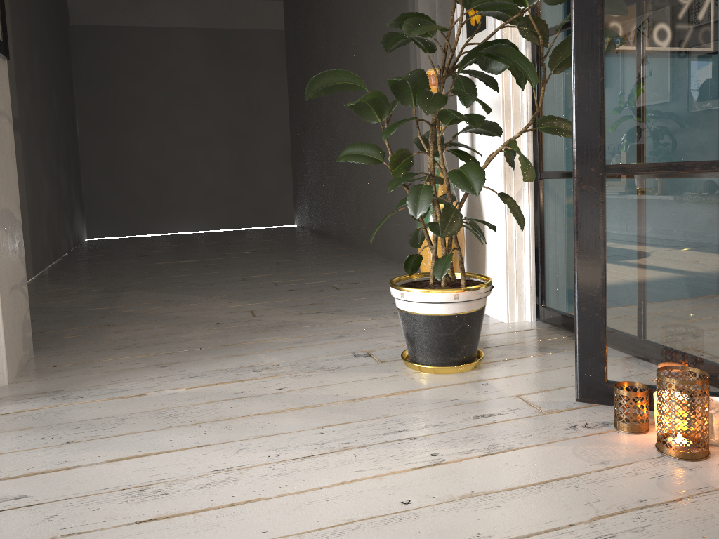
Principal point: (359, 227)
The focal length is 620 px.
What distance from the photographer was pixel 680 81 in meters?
1.57

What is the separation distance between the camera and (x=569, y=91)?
7.96 ft

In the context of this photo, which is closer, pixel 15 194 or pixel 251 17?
pixel 15 194

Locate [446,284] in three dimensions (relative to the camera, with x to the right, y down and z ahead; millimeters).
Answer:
(298, 198, 2134)

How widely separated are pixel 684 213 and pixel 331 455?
1.08 meters

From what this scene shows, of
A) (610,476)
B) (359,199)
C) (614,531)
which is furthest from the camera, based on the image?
(359,199)

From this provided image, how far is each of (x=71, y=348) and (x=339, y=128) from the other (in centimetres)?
385

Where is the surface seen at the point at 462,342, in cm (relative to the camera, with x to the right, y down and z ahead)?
(34, 39, 207)

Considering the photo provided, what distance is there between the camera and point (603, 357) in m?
1.71

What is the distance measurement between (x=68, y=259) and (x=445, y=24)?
4.02 m

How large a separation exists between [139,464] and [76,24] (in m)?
7.38

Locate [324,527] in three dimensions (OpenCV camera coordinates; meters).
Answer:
(-0.07, 0.58, 1.20)

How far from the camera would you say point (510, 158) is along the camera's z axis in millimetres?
2152

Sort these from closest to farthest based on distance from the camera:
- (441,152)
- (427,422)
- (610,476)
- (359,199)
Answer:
(610,476)
(427,422)
(441,152)
(359,199)

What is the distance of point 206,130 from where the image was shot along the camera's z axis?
811 cm

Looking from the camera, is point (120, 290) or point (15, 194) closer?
point (15, 194)

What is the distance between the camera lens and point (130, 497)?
1349 mm

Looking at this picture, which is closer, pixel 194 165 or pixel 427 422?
pixel 427 422

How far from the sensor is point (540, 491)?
4.27ft

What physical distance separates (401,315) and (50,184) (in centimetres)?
460

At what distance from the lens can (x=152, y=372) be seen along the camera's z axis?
223 cm

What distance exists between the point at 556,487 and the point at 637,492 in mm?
160

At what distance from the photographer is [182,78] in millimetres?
7975
